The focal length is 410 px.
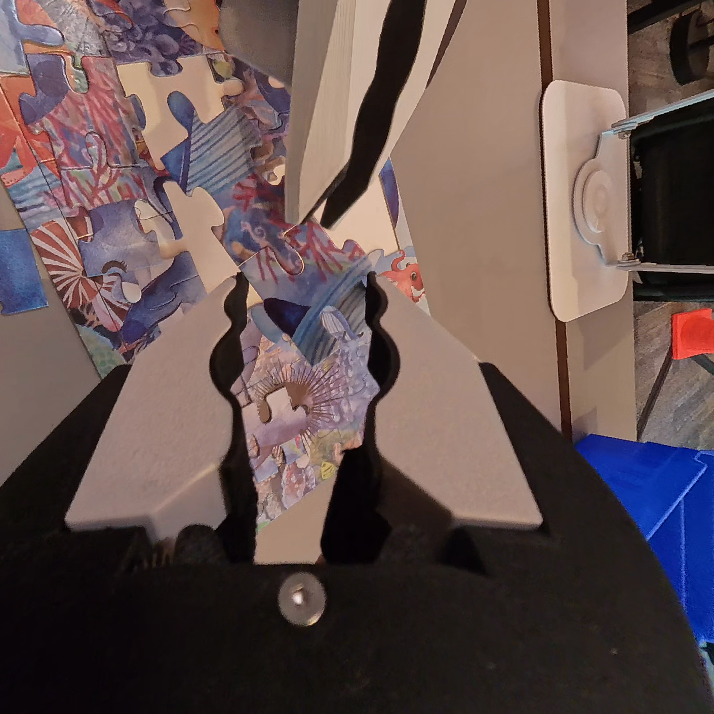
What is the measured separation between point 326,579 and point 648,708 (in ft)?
0.118

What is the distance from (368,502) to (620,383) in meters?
0.413

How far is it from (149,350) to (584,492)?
8.9cm

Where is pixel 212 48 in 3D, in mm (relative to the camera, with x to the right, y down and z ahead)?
(-74, -159, 186)

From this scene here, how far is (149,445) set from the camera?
0.071m

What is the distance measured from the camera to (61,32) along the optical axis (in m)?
0.147

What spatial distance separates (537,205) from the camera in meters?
0.386

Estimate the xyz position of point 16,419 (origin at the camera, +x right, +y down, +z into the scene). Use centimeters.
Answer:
(-14.7, 2.7, 16.2)

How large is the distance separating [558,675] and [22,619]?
0.063m

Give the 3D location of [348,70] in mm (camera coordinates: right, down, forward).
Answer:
(-3, -80, 106)

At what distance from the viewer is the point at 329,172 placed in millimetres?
125

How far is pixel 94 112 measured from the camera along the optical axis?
159 mm

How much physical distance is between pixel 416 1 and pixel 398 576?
0.534 ft

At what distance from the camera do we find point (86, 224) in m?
0.165

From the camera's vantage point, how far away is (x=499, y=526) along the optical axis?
0.222 ft

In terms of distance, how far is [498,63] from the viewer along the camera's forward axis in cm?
32.7

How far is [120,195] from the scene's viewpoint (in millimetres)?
171
